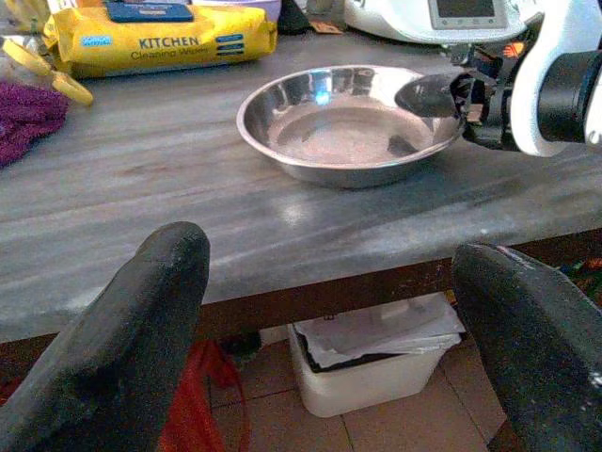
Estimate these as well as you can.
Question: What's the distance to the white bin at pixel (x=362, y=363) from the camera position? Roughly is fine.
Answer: About 717mm from the camera.

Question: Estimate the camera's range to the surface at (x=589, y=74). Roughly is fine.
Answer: Looks like 189mm.

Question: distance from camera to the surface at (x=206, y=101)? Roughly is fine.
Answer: 389mm.

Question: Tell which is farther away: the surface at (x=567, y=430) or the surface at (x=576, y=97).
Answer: Probably the surface at (x=576, y=97).

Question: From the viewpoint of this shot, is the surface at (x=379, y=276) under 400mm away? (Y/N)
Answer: Y

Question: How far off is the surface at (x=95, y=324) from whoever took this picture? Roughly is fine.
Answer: Depth: 61mm.

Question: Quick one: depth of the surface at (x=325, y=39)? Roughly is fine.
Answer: The camera is 594mm from the surface at (x=325, y=39).

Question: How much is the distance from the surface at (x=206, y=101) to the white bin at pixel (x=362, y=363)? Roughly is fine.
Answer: Looks like 549mm.

